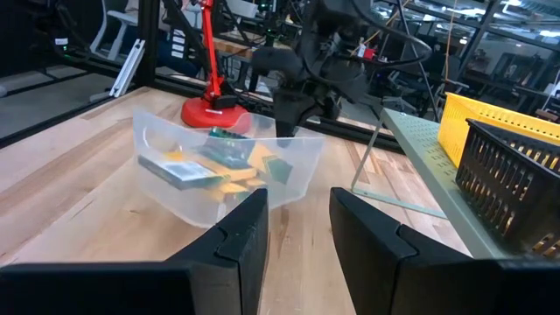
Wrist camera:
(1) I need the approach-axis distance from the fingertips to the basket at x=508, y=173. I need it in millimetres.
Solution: 60 millimetres ahead.
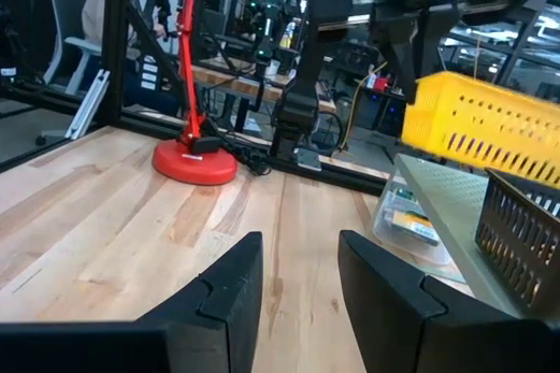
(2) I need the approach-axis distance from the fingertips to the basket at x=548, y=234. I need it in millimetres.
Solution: 56 millimetres ahead.
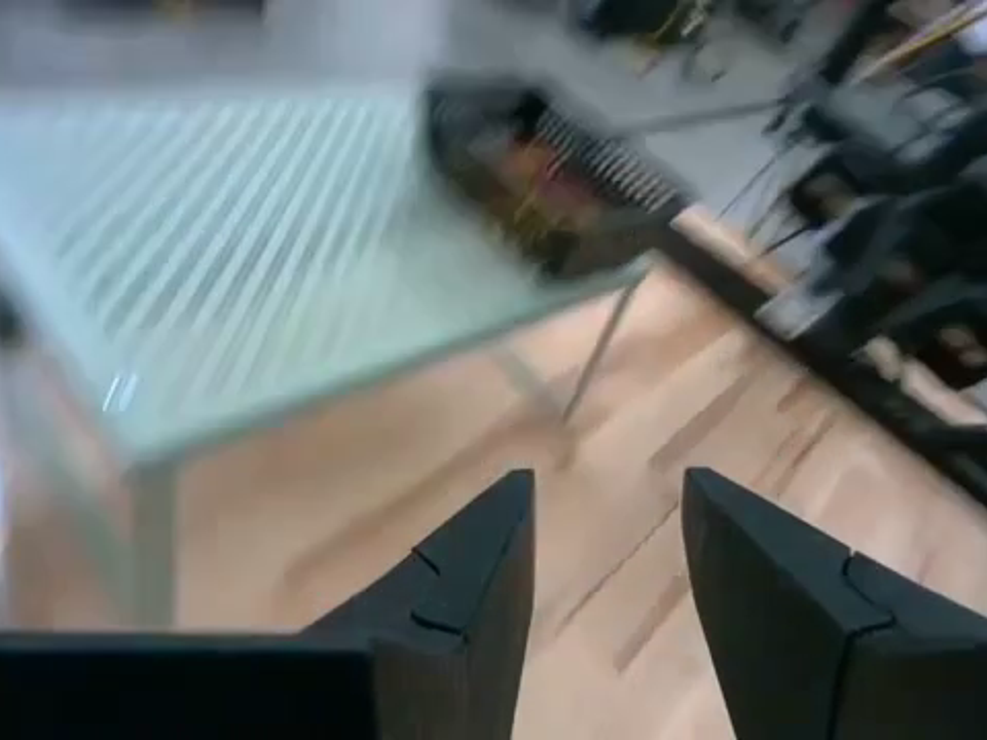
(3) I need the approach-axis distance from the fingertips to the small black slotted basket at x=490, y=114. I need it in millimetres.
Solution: 371 millimetres ahead.
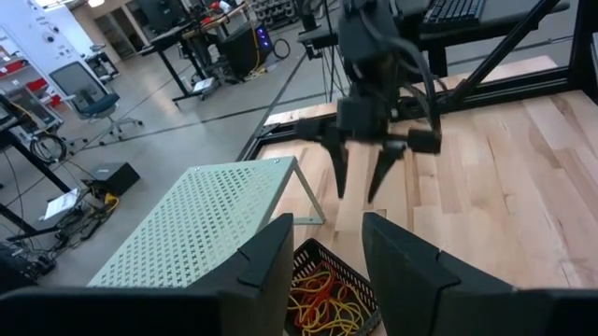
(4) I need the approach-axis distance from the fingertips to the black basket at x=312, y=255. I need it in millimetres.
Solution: 304 millimetres ahead.
